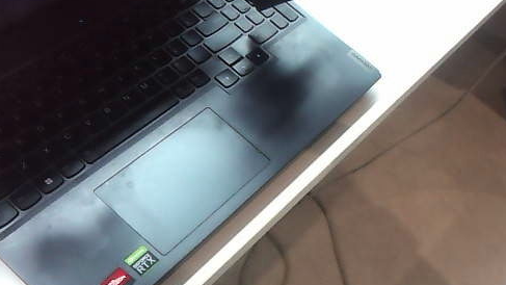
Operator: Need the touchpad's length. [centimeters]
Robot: 11.9 cm.
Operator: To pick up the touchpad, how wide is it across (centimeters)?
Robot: 7.4 cm.
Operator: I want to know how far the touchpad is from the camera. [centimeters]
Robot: 38.4 cm.
